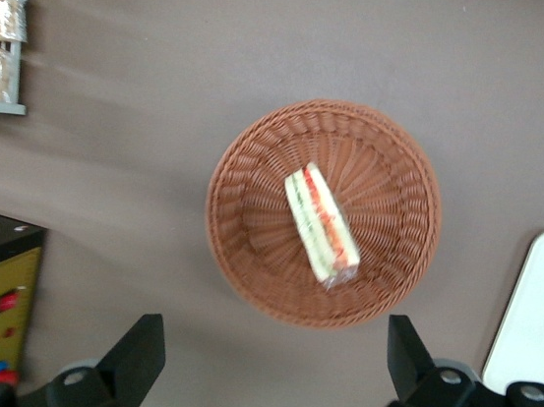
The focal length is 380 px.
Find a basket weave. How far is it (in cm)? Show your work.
Location: (376, 169)
Opposite edges: (207, 213), (440, 213)
Span in pixels = 440 - 207 = 233 px
True span: about 29.0 cm
Depth = focal length * true span / span in pixels = 380 * 29.0 / 233 = 47.3 cm
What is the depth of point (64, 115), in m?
0.51
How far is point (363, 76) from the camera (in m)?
0.50
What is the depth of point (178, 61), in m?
0.50
